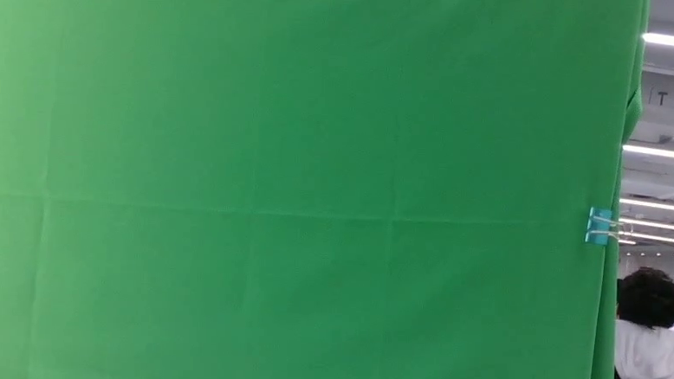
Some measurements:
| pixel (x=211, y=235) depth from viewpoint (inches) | 29.6 |
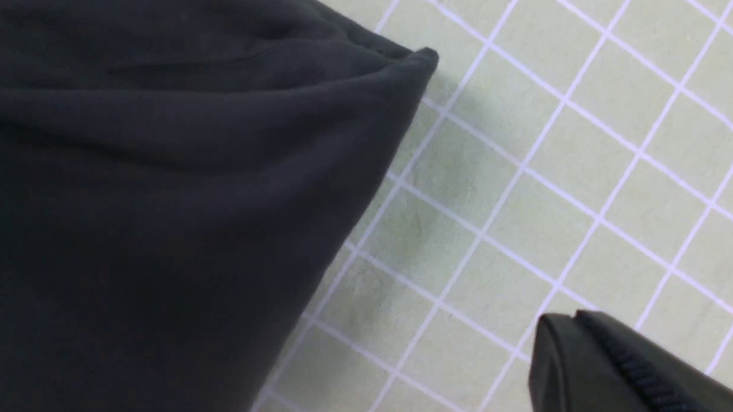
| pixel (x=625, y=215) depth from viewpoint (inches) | 11.0 |
